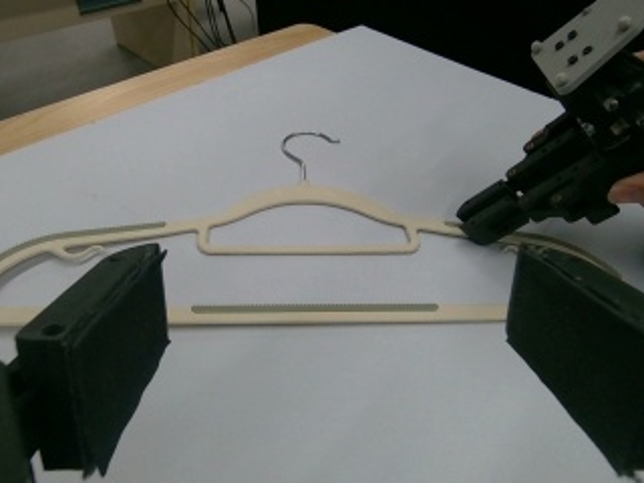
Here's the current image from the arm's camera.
Between the spot at pixel [113, 23] and the spot at pixel [594, 411], the one more in the foreground is the spot at pixel [594, 411].
By my estimate, the spot at pixel [17, 254] is 26 cm from the camera.
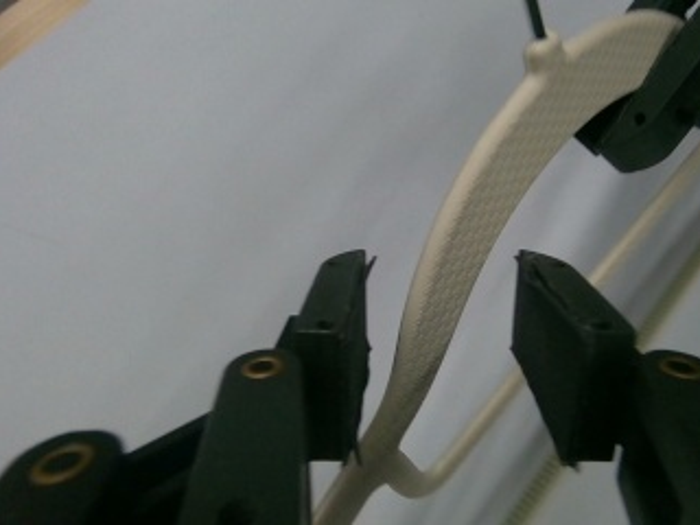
Between the spot at pixel [60, 324] and the spot at pixel [394, 95], the one more in the foreground is the spot at pixel [60, 324].
By my estimate, the spot at pixel [283, 283] is 21 cm from the camera.
